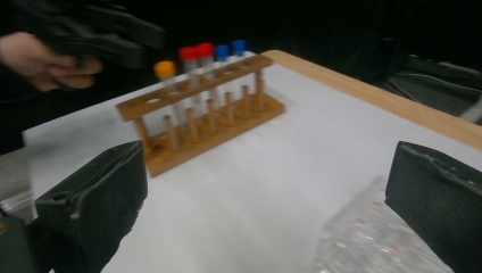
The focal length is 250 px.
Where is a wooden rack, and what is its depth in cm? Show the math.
Location: (188, 139)
Endpoints: (141, 138), (261, 79)
Span in pixels = √((261 - 141)² + (138 - 79)²) = 134 px
Actual span ≈ 20.3 cm
Distance from the camera = focal length × actual span / span in pixels = 250 × 20.3 / 134 = 37.9 cm
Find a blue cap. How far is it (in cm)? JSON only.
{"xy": [222, 48], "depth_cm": 34.8}
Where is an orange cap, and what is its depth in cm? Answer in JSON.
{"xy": [165, 67], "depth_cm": 30.3}
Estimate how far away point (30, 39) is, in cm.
26.4
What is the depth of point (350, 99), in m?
0.444
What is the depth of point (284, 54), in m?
0.667
